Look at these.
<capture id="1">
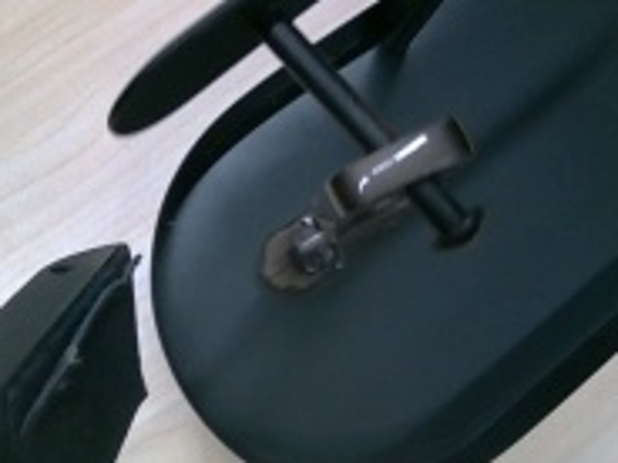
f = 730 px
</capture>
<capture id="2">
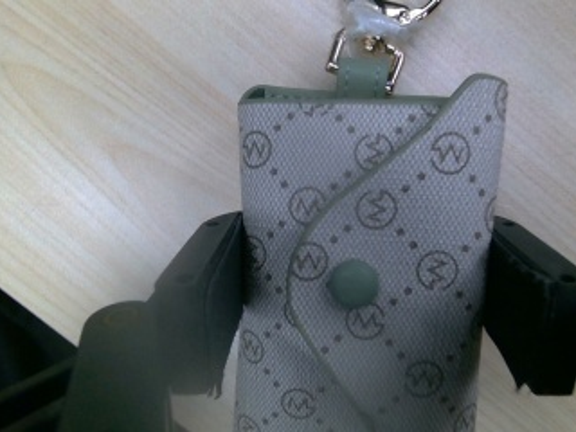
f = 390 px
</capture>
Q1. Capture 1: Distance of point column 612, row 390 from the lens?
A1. 28.5 cm

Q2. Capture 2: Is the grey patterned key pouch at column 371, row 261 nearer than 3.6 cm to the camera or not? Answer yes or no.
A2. no

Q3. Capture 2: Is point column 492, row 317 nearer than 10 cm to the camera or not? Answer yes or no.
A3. yes

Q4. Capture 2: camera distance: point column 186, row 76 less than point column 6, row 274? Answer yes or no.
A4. yes

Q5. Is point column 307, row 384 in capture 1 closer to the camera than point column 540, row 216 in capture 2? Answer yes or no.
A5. no

